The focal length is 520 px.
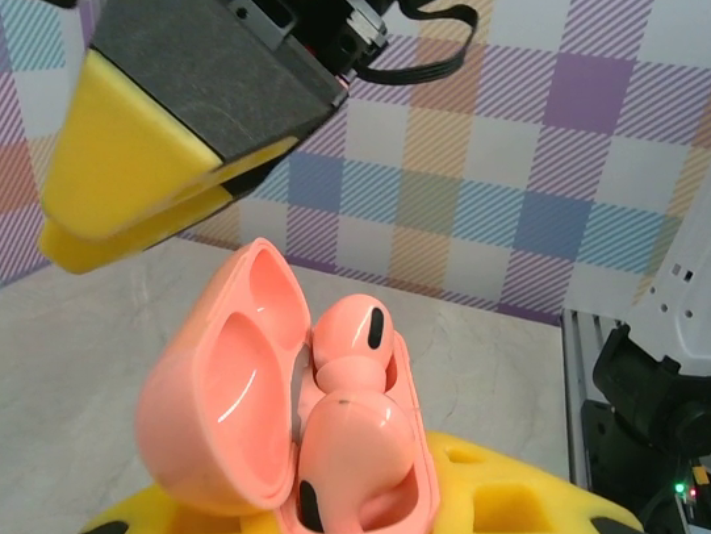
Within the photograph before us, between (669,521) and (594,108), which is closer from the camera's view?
(669,521)

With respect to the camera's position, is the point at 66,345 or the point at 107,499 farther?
the point at 66,345

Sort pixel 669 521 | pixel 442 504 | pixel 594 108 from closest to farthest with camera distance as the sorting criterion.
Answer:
pixel 442 504
pixel 669 521
pixel 594 108

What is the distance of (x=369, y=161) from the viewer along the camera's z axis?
75.9 cm

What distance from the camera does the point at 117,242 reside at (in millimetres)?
160

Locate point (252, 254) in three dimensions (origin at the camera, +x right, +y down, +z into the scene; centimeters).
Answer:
(-1.7, -0.2, 8.4)

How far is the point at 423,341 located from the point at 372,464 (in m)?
0.595

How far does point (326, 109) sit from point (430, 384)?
1.565 ft

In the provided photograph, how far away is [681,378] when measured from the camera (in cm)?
36.8

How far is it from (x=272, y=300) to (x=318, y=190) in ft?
2.372

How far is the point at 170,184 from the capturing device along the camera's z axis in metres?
0.115

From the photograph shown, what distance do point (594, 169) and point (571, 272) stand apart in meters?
0.149

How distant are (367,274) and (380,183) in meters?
0.152

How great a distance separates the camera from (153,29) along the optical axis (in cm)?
11.2

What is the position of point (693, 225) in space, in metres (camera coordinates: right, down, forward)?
(0.239, -0.029, 0.363)

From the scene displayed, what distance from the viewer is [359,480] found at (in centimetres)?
6.1

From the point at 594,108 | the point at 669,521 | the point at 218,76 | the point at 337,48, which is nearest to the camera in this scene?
the point at 218,76

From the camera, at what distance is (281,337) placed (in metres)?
0.090

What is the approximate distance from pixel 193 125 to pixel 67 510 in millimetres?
399

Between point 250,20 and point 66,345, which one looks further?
point 66,345

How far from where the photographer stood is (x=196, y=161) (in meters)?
0.114

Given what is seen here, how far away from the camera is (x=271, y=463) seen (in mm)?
62

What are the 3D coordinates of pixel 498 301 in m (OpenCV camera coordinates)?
(0.216, 0.053, 0.781)
